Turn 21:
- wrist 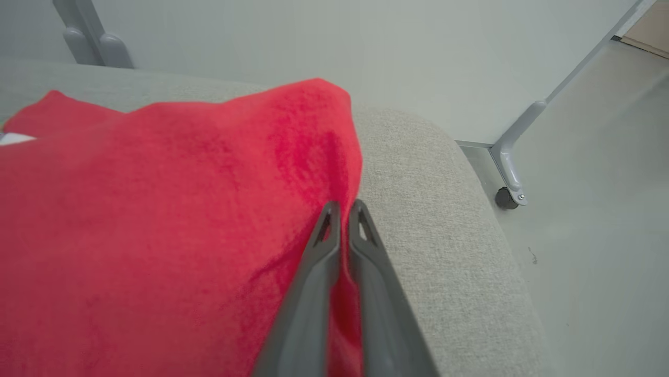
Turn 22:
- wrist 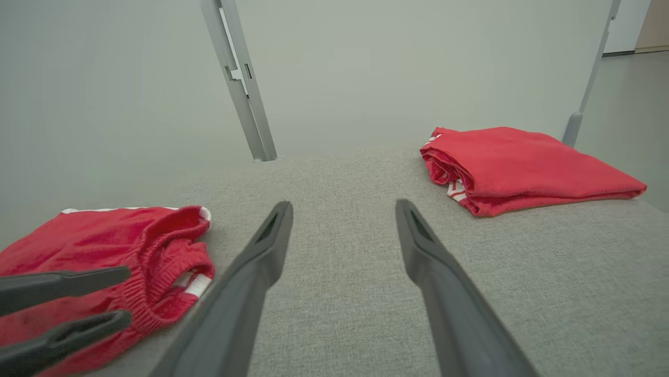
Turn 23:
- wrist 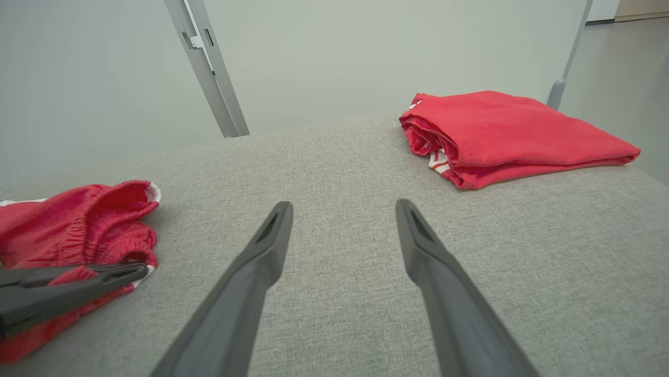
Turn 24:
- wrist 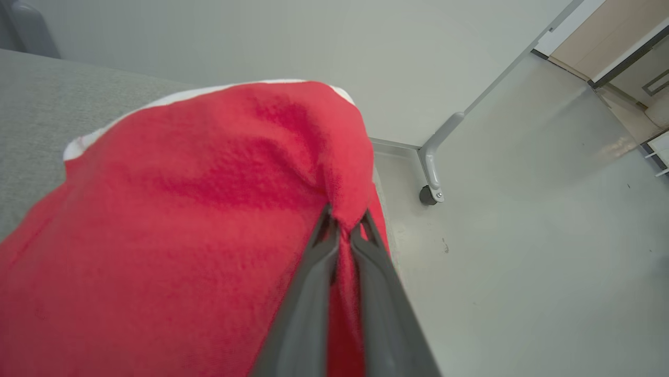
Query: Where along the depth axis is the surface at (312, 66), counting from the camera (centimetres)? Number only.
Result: 56.4
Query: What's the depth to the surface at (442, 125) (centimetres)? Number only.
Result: 79.8
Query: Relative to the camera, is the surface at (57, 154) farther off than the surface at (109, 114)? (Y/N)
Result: N
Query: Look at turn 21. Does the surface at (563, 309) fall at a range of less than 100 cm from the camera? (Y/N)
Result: Y
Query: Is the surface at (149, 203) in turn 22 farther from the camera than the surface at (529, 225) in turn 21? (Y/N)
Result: N
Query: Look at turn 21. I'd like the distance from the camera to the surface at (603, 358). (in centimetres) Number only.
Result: 52.7
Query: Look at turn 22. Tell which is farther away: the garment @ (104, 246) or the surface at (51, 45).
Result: surface at (51, 45)
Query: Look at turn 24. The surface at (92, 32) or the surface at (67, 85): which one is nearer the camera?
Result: surface at (67, 85)
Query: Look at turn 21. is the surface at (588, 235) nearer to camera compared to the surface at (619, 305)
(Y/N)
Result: N
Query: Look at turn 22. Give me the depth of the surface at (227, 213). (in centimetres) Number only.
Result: 31.8
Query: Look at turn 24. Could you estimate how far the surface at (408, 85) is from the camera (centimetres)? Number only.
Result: 64.6
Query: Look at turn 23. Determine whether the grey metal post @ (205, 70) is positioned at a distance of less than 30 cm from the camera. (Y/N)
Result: N
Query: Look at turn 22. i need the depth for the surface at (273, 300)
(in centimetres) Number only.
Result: 21.1
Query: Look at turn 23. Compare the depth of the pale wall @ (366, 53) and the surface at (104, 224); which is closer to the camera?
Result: surface at (104, 224)
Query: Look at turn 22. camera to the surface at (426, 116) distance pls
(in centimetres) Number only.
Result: 74.0
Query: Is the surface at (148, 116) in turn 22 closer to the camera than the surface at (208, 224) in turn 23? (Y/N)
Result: N
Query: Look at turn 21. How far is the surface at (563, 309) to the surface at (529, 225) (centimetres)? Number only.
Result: 22.2
